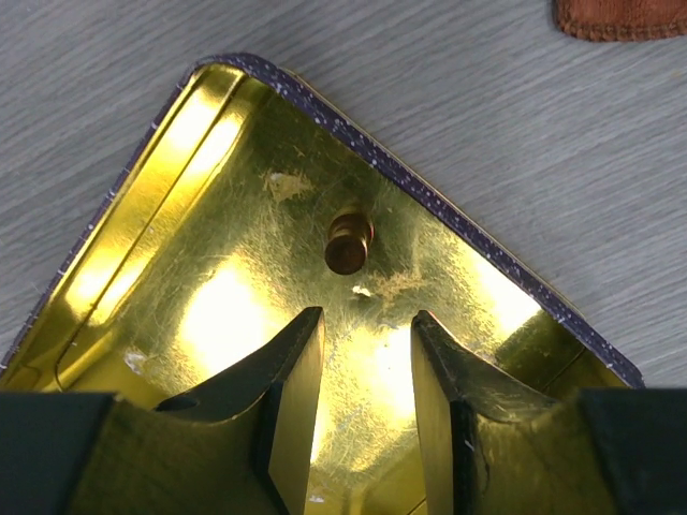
Query: What's the range from the camera to the surface at [561, 355], in cm?
Result: 18.6 cm.
Query: What's the range from the camera to the surface at [646, 45], in cm?
Result: 15.3 cm.
Query: Give me the range from the camera to the surface at [458, 31]. [cm]
Result: 15.8 cm.
